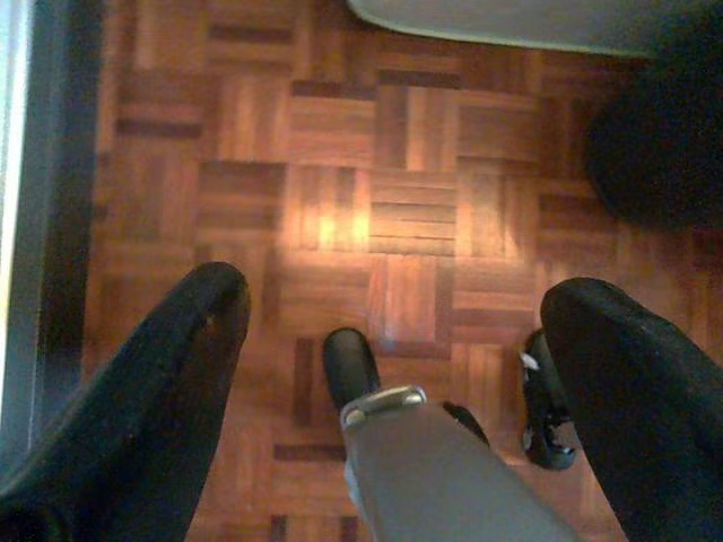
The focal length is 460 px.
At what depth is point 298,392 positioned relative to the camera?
632mm

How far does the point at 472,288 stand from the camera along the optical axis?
2.161 ft

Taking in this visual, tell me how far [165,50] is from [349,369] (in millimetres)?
504

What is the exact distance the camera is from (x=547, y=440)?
0.622 m

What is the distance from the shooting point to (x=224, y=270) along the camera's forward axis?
0.093 meters

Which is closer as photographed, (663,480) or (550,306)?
(663,480)

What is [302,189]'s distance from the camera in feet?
2.108

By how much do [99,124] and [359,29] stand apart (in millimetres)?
383

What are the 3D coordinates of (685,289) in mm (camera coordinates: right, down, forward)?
(473, 30, 678)

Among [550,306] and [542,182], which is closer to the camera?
[550,306]

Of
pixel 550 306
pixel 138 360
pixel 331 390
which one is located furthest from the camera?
pixel 331 390

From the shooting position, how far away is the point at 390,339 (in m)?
0.647

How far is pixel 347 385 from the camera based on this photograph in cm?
57.5

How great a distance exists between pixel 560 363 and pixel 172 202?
24.62 inches

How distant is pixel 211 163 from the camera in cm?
63.5

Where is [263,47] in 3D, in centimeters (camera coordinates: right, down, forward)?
(-14.2, -31.1, 64.4)

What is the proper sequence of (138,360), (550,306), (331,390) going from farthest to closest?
(331,390), (550,306), (138,360)

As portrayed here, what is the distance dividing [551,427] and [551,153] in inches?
15.25

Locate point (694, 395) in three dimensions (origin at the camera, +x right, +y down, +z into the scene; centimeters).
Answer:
(4.4, 1.7, 6.2)

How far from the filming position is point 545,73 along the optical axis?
2.208ft

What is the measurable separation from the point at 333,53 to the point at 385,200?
22.1 cm

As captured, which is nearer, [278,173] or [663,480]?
[663,480]

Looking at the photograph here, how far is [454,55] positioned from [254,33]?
0.937 feet
